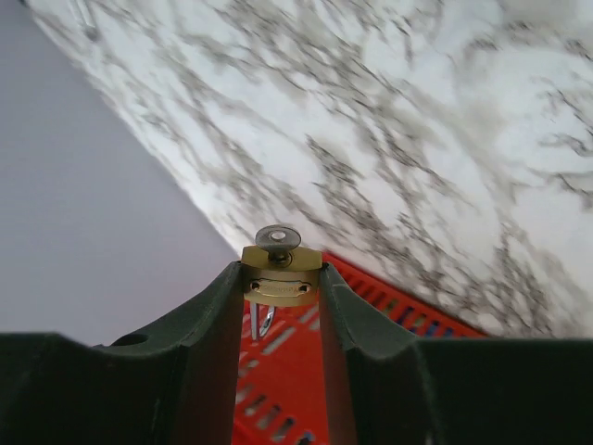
Could you estimate how far the spot at pixel (310, 428) is from the camera, in centimeters? A rough figure will do.
Approximately 28 cm.
For the log: distance between the spot at pixel (310, 428) and the spot at pixel (107, 43), in centimeters? A rough figure will do.
Approximately 58 cm.
Between the spot at pixel (111, 251) and the spot at pixel (250, 279), which is at greater depth?
The spot at pixel (111, 251).
